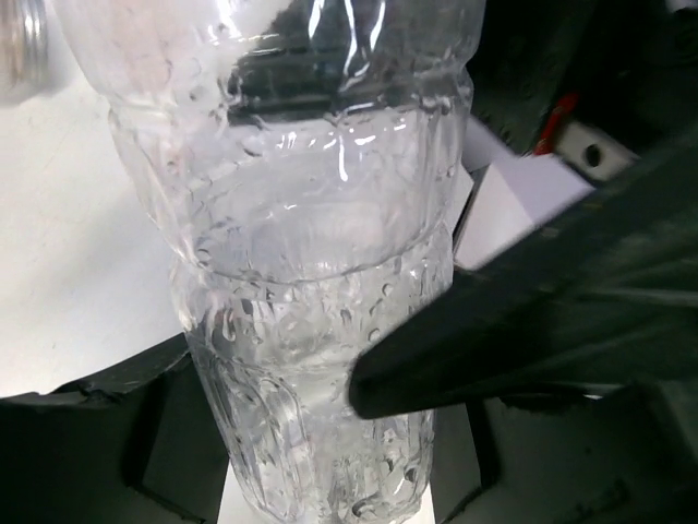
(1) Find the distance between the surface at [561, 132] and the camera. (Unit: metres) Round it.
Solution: about 0.13 metres
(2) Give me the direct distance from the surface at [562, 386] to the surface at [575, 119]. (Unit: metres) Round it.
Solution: about 0.08 metres
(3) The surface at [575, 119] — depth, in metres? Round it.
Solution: about 0.12 metres
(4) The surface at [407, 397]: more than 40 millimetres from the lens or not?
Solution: yes
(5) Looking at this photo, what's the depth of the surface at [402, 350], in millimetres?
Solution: about 63 millimetres
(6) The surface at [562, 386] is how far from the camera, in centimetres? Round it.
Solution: about 7 centimetres
